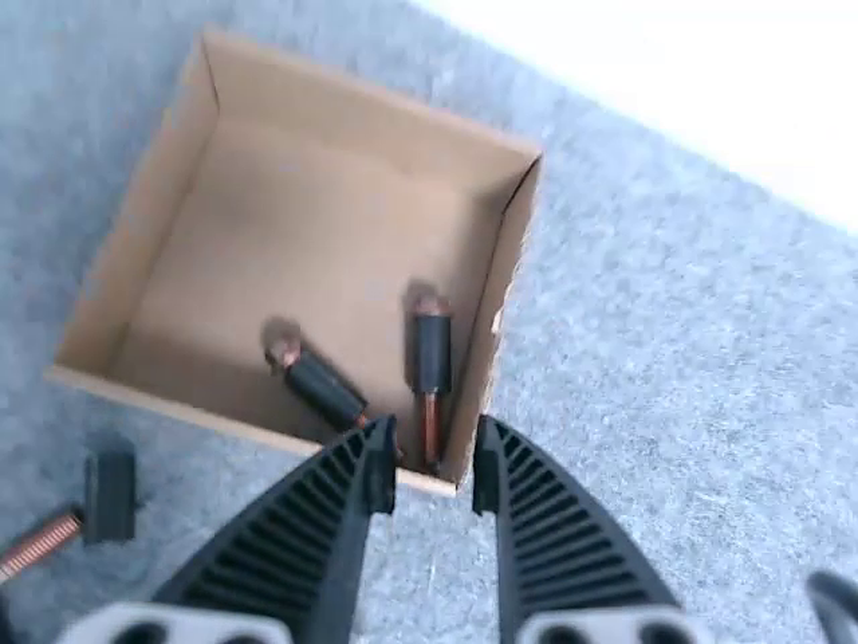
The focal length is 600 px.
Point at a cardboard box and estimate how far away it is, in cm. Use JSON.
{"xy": [299, 193], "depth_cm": 28.9}
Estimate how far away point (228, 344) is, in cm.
26.8
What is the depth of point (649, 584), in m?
0.08
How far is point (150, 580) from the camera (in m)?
0.24
